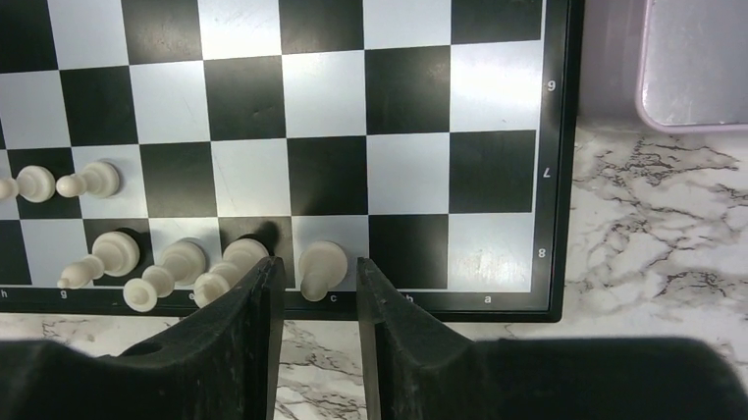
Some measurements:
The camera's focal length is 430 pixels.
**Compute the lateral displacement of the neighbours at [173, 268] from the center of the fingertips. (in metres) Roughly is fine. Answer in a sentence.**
I need to move sideways to line up with the neighbours at [173, 268], and the move is 0.06 m to the left.

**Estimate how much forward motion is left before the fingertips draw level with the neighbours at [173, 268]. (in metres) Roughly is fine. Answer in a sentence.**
Depth-wise, along the approach, the neighbours at [173, 268] lie in front of the fingers by 0.01 m.

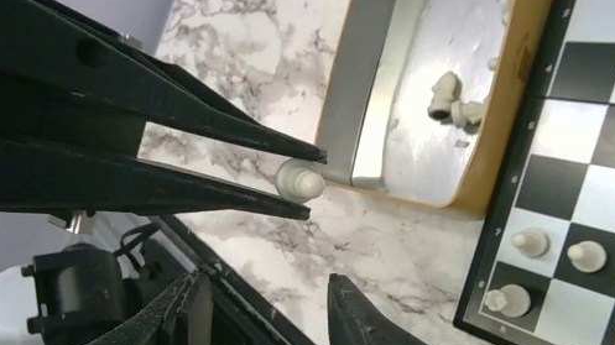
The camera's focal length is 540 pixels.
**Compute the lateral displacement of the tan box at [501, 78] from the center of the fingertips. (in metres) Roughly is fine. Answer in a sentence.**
I need to move sideways to line up with the tan box at [501, 78], and the move is 0.12 m to the right.

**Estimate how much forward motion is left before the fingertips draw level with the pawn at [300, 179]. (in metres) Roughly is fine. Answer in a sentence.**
Depth-wise, along the approach, the pawn at [300, 179] lies in front of the fingers by 0.04 m.

